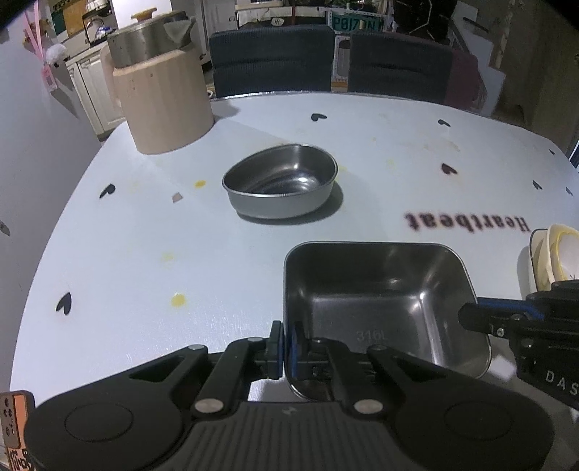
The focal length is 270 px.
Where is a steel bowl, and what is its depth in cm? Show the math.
Position in the image: (282, 182)
Opposite edges: (228, 195), (337, 168)
Apparent size = sqrt((337 - 228)^2 + (195 - 168)^2) = 112 px
Actual size: about 11.2 cm
Distance = focal length * actual size / apparent size = 270 * 11.2 / 112 = 27.0 cm
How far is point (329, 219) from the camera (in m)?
0.281
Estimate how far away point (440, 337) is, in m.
0.195
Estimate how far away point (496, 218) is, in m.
0.282
